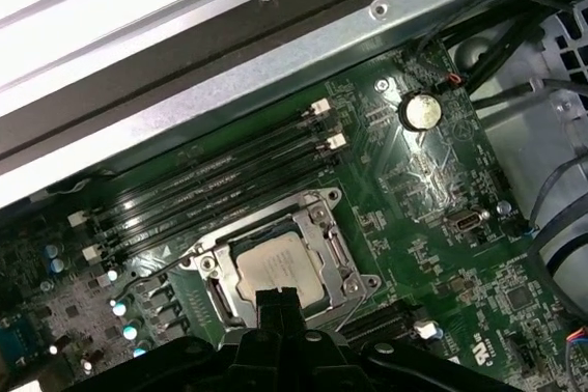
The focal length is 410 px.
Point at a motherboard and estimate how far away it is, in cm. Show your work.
Position in the image: (358, 194)
Edge pixels: (21, 218), (522, 218)
Apparent span = 522 - 21 = 501 px
Real span ≈ 29.3 cm
Depth = focal length × real span / apparent span = 410 × 29.3 / 501 = 24.0 cm
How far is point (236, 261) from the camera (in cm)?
23.2
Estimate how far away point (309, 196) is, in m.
0.237
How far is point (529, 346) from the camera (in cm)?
23.7
